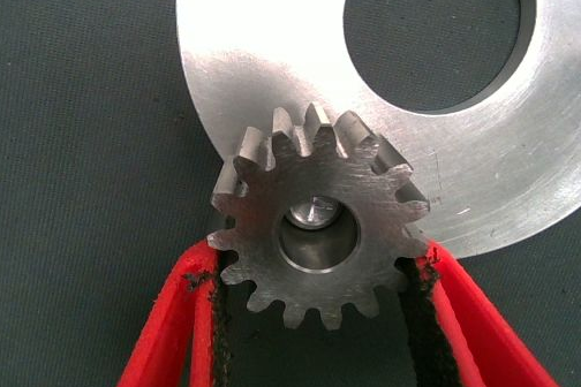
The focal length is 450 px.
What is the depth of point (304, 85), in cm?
11.9
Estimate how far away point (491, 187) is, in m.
0.125
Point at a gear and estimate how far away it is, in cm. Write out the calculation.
Location: (323, 268)
Endpoints: (265, 307), (370, 132)
Apparent size = sqrt((370 - 265)**2 + (307 - 132)**2) = 204 px
Actual size ~ 3.9 cm
Distance from the camera = focal length * actual size / apparent size = 450 * 3.9 / 204 = 8.6 cm
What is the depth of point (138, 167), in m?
0.131
